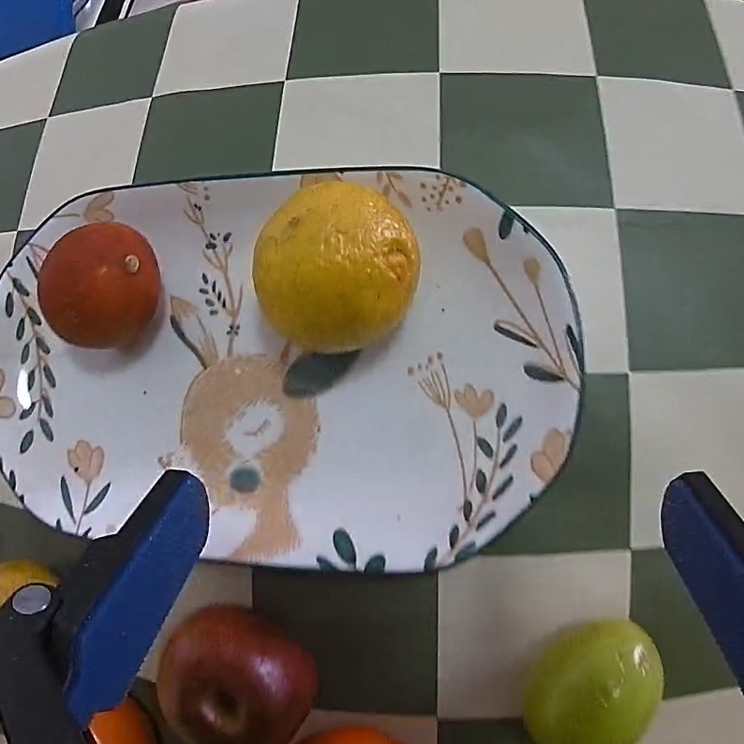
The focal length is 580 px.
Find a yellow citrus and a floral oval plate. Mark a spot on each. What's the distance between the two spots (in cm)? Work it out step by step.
Yellow citrus: pixel (334, 266), depth ~ 18.7 cm
Floral oval plate: pixel (400, 445), depth ~ 22.6 cm
Offset in the image plane ~ 7.1 cm
Depth offset = 22.6 - 18.7 = 3.9 cm
Total distance = sqrt(offset in the image plane**2 + depth offset**2) = sqrt(7.1**2 + 3.9**2) = 8.1 cm
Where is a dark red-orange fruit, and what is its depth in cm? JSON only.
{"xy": [100, 289], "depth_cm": 19.8}
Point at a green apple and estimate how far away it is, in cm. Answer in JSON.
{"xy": [593, 691], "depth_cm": 16.7}
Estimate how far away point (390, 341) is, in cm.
23.6
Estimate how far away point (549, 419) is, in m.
0.212
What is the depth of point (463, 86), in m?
0.273
